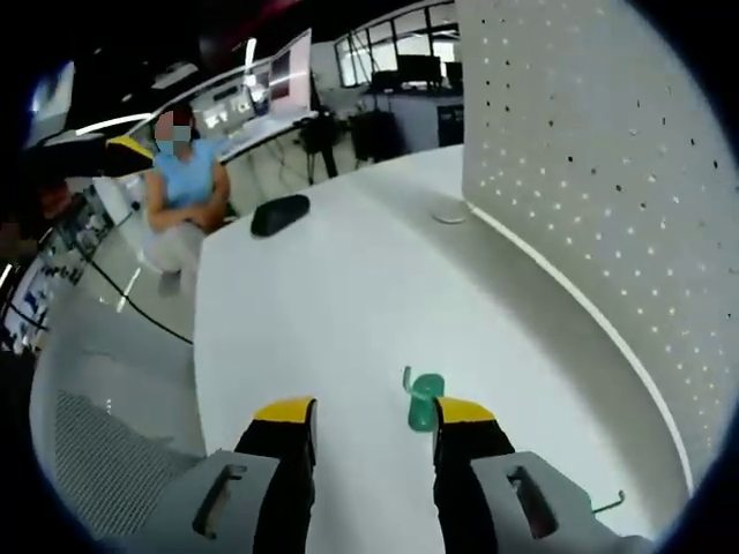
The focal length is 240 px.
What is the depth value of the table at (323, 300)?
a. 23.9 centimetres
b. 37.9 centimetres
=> a. 23.9 centimetres
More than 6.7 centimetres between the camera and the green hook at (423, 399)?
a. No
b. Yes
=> b. Yes
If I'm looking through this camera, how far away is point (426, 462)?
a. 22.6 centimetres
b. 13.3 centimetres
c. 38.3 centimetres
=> b. 13.3 centimetres
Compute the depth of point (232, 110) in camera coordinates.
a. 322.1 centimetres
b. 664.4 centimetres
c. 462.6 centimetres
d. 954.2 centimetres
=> a. 322.1 centimetres
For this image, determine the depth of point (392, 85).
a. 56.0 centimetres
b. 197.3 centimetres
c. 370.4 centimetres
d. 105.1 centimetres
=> b. 197.3 centimetres
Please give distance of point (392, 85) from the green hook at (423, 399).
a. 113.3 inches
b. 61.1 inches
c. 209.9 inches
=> a. 113.3 inches
